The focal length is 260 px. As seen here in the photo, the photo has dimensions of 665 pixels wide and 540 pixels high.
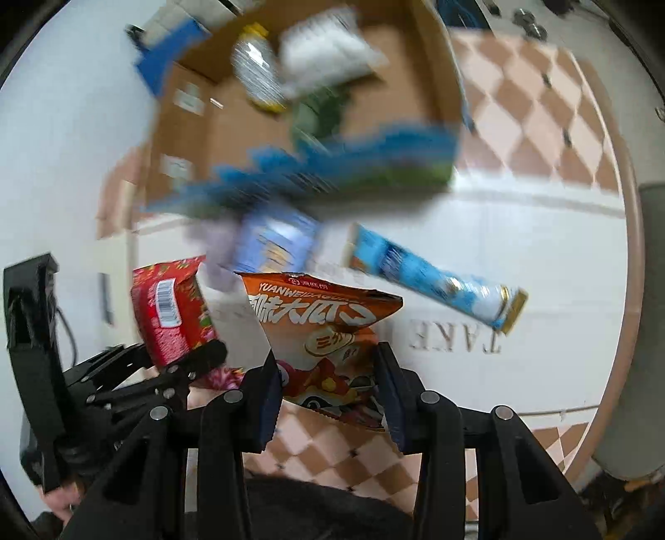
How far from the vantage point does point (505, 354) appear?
0.675 ft

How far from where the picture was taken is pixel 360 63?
0.686 ft

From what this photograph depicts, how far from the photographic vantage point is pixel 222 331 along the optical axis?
0.348 m

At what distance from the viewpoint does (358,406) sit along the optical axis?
0.361 ft

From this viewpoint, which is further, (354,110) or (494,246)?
(354,110)

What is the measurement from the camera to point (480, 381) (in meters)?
0.217

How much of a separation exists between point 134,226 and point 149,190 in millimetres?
302

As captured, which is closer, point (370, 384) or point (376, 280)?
point (370, 384)

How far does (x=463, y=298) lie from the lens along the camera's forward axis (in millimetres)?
220

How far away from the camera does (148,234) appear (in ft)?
1.400

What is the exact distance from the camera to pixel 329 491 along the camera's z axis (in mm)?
281

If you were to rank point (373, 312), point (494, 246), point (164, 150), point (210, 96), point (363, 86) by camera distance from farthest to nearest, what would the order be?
point (210, 96)
point (164, 150)
point (363, 86)
point (494, 246)
point (373, 312)

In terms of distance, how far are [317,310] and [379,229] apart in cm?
16.7

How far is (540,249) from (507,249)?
3.8 cm

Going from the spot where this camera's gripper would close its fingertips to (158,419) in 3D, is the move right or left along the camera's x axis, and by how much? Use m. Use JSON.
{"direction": "left", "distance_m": 0.055}

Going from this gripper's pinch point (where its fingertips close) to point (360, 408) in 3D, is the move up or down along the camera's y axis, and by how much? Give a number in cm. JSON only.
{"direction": "down", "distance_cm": 2.3}

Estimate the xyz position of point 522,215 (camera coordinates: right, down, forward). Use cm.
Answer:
(18.4, -6.4, 19.0)

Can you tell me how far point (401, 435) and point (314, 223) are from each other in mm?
230

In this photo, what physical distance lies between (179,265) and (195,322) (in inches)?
1.72

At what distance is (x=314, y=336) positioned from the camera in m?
0.105

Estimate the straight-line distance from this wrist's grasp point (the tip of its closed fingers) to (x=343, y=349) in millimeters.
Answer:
23

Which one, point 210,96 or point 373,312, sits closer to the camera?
point 373,312

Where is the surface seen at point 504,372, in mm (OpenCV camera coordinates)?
(178, 93, 206)

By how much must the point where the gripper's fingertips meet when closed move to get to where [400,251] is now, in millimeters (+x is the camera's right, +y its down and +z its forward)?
(64, -65, 106)

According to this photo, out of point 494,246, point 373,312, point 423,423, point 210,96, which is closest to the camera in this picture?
point 423,423

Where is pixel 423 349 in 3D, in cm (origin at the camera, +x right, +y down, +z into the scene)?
(9.3, 6.8, 24.1)

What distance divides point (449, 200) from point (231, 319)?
1.009ft
